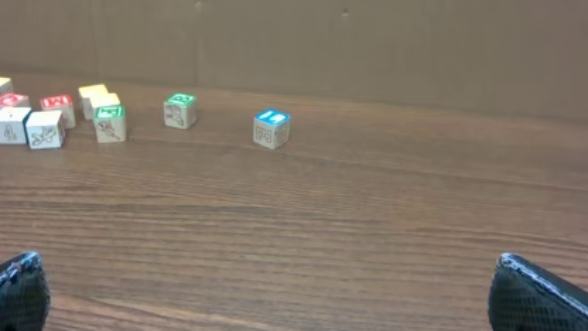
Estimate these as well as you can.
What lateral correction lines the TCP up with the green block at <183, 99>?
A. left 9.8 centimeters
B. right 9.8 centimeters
A. left 9.8 centimeters
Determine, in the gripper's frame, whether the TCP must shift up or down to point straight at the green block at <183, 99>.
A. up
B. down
B. down
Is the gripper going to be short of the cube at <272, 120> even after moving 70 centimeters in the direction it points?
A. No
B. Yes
A. No
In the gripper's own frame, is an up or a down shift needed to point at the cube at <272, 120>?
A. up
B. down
B. down
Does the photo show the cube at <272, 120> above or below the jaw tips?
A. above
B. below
A. above
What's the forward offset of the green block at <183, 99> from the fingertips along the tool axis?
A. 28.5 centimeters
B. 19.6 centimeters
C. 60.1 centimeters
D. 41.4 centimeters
D. 41.4 centimeters
